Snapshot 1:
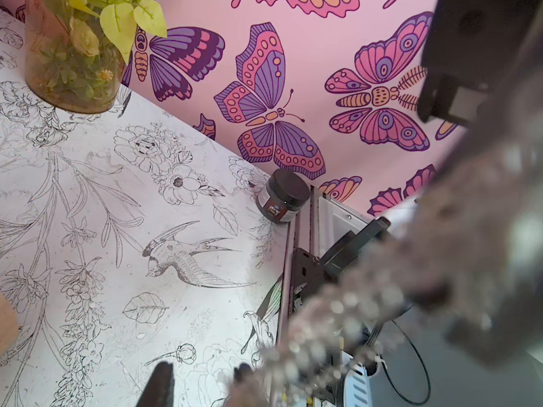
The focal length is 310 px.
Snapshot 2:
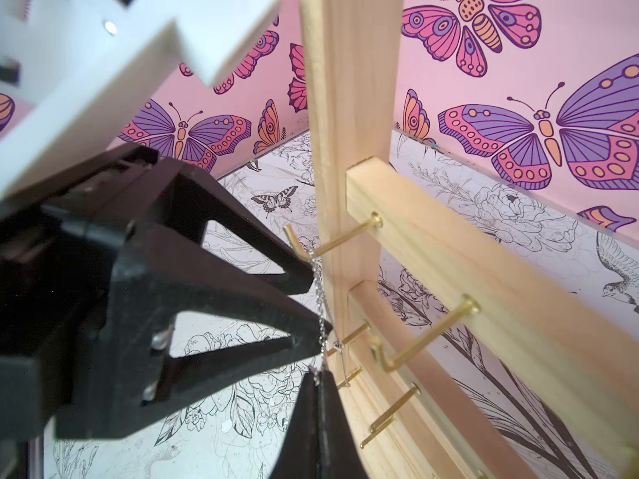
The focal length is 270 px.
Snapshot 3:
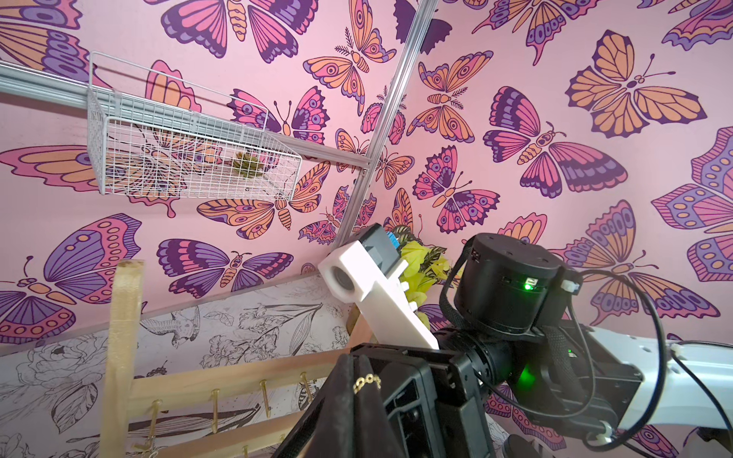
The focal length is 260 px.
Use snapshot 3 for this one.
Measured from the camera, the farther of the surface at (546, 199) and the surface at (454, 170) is the surface at (454, 170).
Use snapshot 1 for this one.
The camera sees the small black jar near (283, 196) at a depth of 50.6cm.
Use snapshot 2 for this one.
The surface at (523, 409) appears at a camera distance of 27.3cm.
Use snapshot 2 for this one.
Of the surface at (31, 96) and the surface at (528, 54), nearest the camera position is the surface at (31, 96).
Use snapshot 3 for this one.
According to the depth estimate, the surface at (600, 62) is 51.9cm from the camera.
